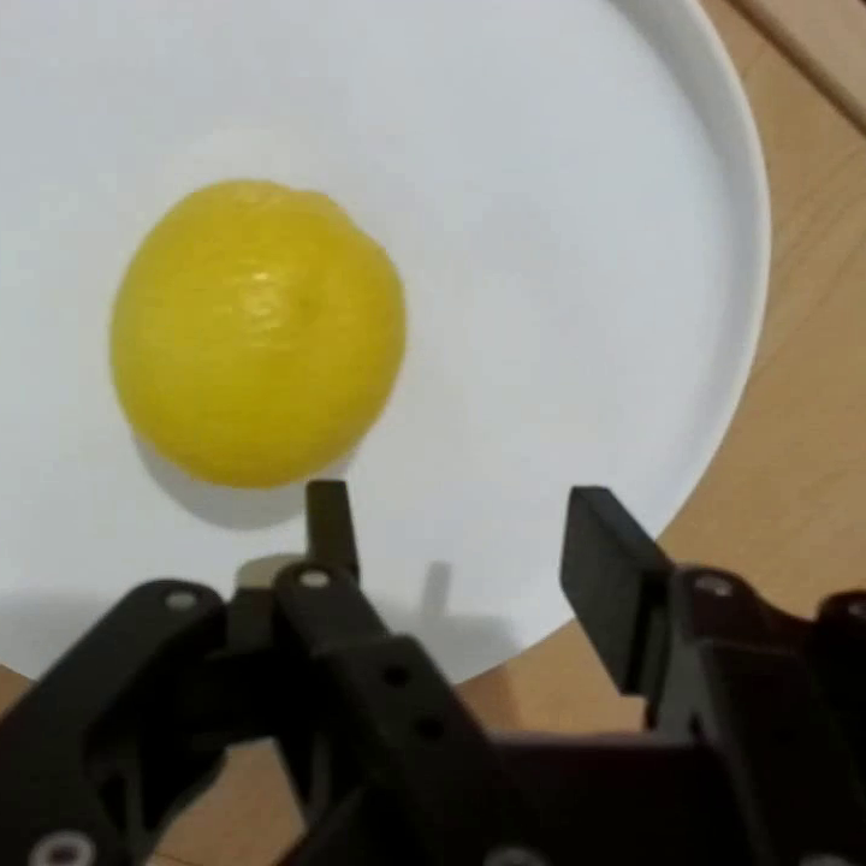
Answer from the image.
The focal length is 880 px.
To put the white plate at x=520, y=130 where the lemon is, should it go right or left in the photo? left
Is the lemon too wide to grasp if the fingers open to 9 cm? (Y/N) N
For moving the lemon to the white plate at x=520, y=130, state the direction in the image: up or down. up
